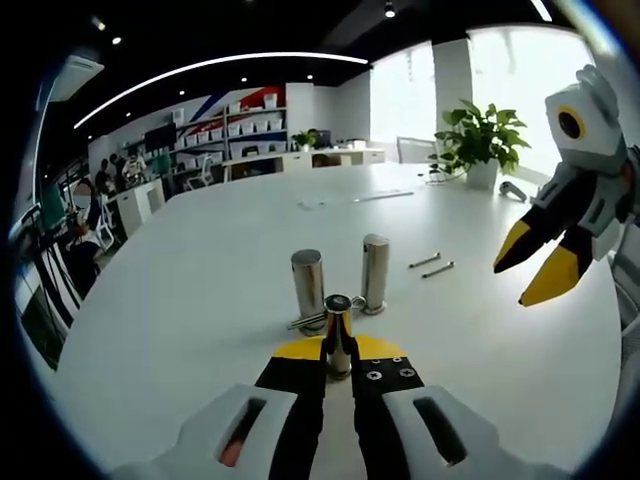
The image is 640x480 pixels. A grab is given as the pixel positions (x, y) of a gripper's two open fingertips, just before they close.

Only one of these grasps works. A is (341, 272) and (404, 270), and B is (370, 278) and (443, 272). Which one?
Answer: A

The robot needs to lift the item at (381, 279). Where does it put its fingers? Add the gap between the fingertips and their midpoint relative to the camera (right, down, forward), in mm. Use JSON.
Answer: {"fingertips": [[348, 272], [400, 277]], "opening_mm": 41, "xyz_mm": [31, 24, 160]}

